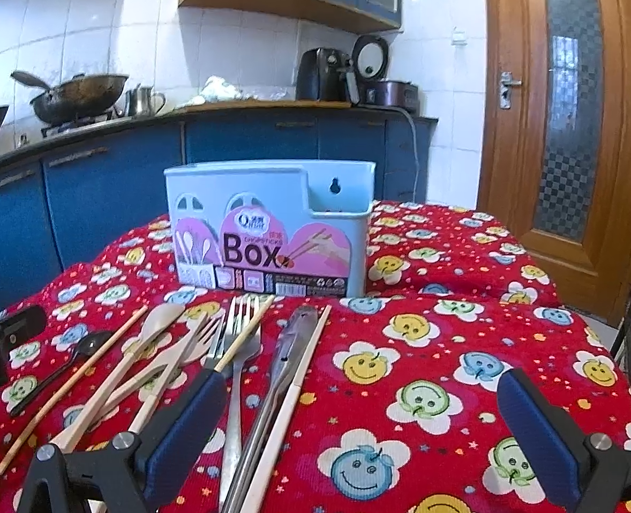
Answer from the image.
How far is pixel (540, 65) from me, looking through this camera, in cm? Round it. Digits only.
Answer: 99
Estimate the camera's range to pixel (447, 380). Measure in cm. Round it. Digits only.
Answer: 17
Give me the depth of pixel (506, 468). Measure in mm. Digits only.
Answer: 106
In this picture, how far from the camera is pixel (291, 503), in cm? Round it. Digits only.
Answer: 11
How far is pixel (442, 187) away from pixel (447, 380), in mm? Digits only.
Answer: 1575
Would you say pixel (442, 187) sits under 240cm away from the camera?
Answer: Yes
